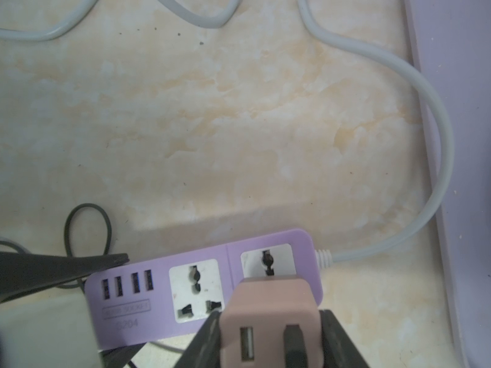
How far forward along the tool axis does the pale purple tray at (489, 128) sit relative to the gripper's fingertips? [mm] -> 97
The pale purple tray at (489, 128), left of the hand or right of it? -> right
To center the pinkish plug cube at (271, 306) on the gripper's axis, what sideways and vertical motion is required? [mm] Count right and up as positive. -> (0, 17)
